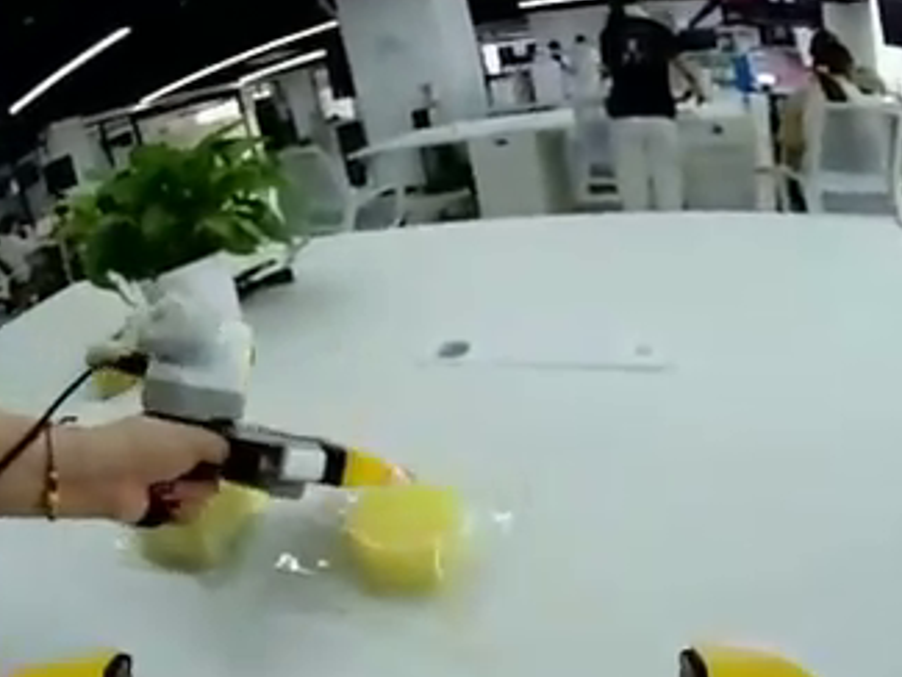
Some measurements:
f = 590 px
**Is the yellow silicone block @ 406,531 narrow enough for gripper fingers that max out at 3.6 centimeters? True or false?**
false

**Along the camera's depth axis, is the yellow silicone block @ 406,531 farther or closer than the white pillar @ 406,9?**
closer

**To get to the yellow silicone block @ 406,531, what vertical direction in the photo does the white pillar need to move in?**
down

